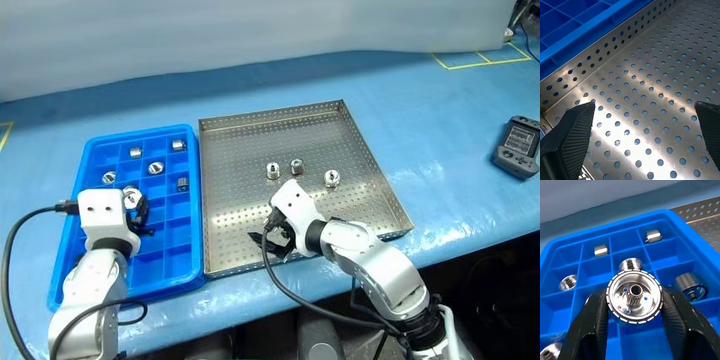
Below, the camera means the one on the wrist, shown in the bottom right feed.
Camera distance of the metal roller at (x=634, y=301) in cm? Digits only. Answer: 9.2
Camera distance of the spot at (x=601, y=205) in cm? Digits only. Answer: 51.0
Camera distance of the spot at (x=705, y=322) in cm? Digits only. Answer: 6.7
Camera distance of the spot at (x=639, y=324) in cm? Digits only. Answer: 8.7
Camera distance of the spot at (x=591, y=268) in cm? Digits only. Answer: 22.4
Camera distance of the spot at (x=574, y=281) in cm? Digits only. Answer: 20.6
